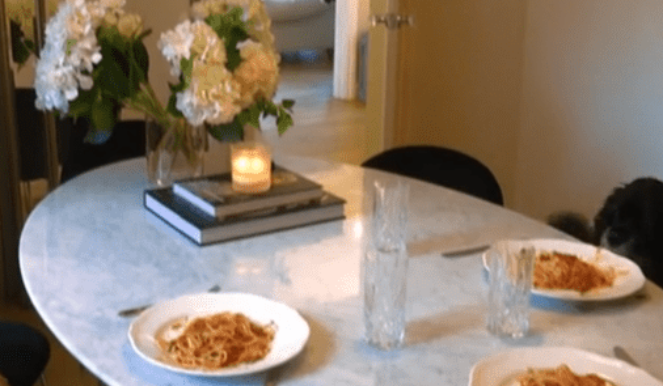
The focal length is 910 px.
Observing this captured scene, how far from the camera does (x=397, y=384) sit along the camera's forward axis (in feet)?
4.31

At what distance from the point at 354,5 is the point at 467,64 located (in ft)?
9.19

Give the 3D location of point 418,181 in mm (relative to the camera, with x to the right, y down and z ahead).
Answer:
(212, -30, 2303)

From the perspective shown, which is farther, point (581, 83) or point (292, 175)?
point (581, 83)

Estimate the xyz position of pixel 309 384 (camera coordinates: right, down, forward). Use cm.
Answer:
(-3, 27, 130)

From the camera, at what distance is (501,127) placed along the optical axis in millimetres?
3887

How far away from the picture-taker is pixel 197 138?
1.99 m

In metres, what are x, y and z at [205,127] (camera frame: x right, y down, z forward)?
(-0.28, -0.14, 2.01)

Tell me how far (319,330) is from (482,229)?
0.60 metres

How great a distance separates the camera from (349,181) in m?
2.24

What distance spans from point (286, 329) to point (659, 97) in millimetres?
2191

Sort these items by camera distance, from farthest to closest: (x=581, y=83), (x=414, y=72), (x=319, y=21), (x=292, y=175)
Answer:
(x=319, y=21), (x=414, y=72), (x=581, y=83), (x=292, y=175)

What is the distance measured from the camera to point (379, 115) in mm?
3867

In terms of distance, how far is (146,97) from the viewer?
6.24 feet

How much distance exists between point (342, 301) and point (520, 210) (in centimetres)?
251

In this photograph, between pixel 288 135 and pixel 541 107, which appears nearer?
pixel 541 107

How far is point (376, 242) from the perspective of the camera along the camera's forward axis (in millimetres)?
1563

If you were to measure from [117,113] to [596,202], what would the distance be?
2173 mm

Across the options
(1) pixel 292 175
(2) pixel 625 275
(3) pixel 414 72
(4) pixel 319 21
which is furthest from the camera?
(4) pixel 319 21

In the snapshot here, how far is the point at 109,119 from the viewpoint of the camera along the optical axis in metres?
1.88

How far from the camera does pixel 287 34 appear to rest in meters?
7.90

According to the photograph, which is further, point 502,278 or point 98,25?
point 98,25

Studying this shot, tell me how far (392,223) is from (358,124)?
14.5 ft
